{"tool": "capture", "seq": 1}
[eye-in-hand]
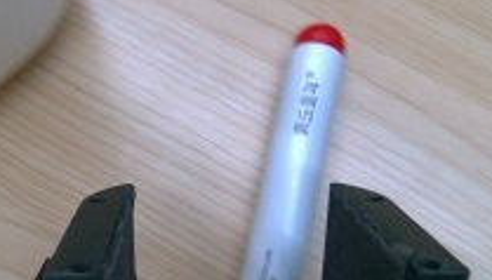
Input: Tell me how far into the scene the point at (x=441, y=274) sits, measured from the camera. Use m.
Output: 0.070 meters
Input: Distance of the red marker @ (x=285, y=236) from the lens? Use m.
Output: 0.128 meters
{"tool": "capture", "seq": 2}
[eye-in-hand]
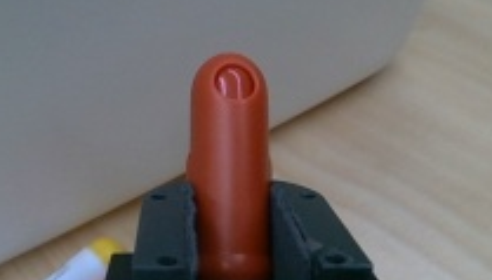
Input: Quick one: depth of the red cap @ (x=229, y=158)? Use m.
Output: 0.104 meters
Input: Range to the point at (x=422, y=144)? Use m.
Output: 0.227 meters
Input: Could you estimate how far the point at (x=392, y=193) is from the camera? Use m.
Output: 0.209 meters
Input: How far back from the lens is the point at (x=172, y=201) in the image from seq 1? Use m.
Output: 0.136 meters
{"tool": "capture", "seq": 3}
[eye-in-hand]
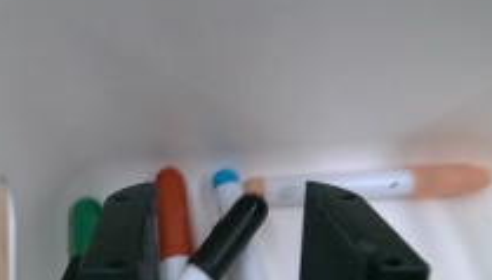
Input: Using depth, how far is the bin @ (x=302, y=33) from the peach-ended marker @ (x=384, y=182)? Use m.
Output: 0.116 meters
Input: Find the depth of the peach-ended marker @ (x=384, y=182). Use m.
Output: 0.274 meters
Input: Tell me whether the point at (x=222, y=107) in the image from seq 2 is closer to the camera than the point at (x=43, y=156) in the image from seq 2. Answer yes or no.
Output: yes
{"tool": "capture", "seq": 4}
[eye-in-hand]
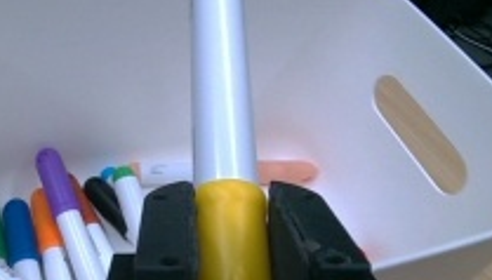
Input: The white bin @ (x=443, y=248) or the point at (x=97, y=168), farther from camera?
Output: the point at (x=97, y=168)
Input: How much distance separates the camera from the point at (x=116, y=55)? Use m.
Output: 0.283 meters
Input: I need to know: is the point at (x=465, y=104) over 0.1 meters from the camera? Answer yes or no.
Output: yes
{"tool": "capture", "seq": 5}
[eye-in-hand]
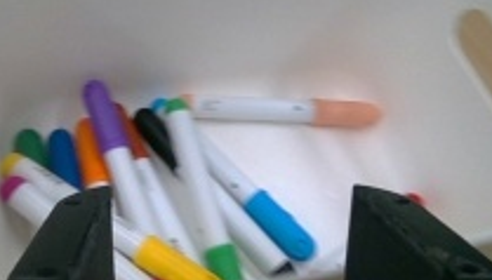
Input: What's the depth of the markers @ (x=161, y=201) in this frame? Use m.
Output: 0.276 meters
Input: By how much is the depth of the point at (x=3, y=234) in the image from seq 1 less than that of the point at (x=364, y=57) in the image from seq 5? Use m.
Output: 0.216 meters
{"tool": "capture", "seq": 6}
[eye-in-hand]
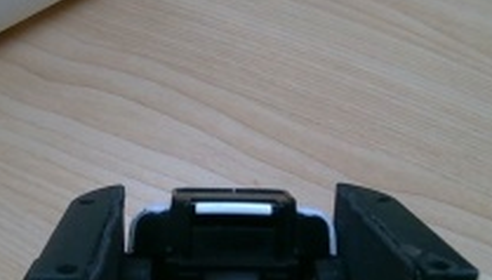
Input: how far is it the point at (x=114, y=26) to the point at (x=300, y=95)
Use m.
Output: 0.088 meters
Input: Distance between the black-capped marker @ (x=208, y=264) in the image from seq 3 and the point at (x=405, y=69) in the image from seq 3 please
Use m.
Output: 0.118 meters
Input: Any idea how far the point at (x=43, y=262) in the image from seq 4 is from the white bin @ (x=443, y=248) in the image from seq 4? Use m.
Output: 0.202 meters
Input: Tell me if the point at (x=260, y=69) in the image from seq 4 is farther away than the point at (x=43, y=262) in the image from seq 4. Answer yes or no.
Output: yes
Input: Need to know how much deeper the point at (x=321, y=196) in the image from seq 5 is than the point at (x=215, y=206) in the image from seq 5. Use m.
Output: 0.046 meters
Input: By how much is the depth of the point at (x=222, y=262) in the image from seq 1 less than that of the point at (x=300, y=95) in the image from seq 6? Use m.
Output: 0.084 meters
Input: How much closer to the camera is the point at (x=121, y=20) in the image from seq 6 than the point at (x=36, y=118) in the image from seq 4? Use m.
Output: 0.055 meters
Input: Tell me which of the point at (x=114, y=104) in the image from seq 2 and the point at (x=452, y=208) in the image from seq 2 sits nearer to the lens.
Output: the point at (x=114, y=104) in the image from seq 2
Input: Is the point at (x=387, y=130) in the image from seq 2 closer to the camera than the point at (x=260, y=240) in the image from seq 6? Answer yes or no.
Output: no
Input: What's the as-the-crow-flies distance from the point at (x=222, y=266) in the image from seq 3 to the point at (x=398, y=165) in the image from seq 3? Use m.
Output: 0.118 meters
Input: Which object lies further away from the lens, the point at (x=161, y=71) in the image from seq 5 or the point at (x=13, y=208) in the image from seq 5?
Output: the point at (x=161, y=71) in the image from seq 5
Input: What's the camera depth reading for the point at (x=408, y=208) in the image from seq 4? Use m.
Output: 0.303 meters
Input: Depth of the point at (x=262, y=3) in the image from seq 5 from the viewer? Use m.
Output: 0.300 meters
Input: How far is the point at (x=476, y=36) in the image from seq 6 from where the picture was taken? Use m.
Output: 0.257 meters
